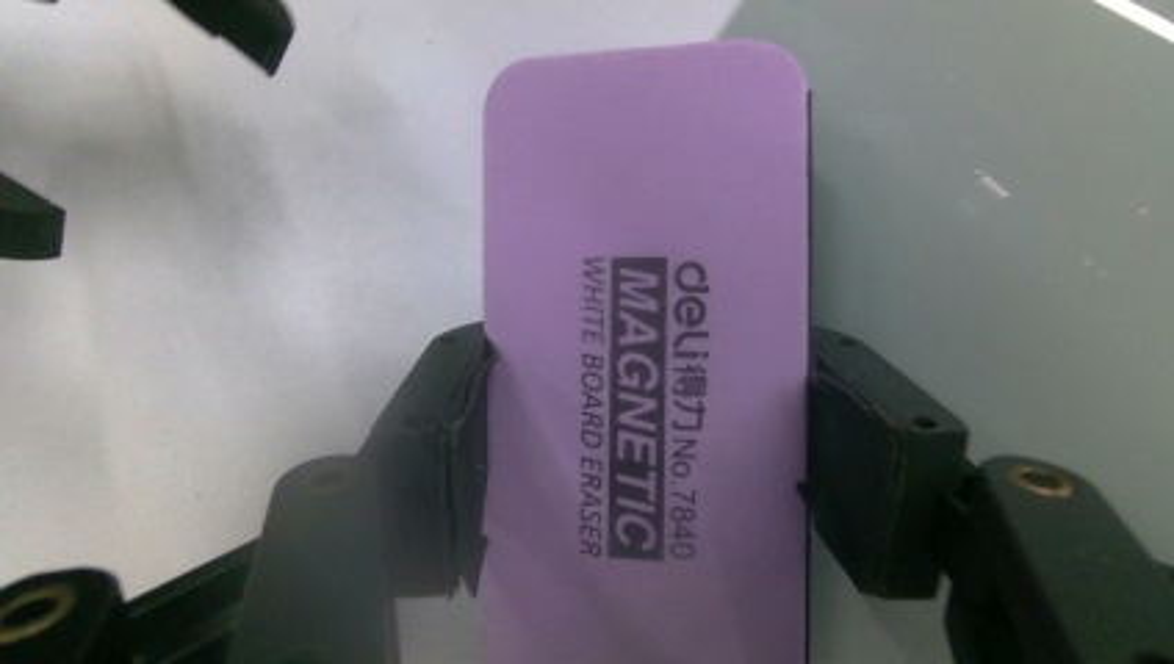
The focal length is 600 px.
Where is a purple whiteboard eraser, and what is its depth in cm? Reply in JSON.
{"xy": [646, 142], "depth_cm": 8.3}
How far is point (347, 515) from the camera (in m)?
0.059
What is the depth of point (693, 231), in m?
0.081
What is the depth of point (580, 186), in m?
0.084
